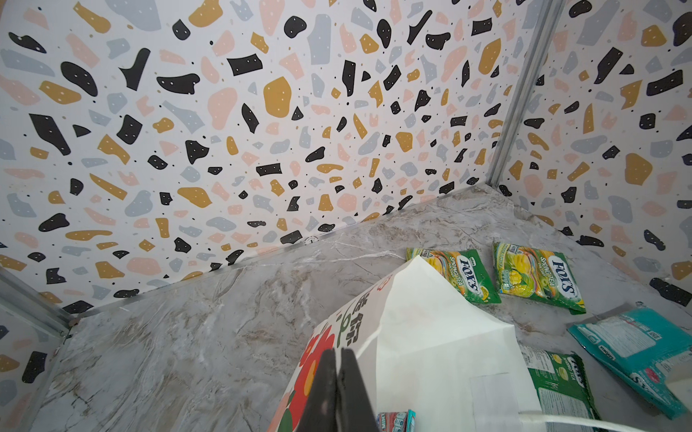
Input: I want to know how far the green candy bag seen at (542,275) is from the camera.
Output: approximately 19.0 inches
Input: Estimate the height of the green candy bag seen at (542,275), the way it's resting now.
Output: approximately 1.4 inches
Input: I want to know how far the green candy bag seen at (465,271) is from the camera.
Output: approximately 20.4 inches
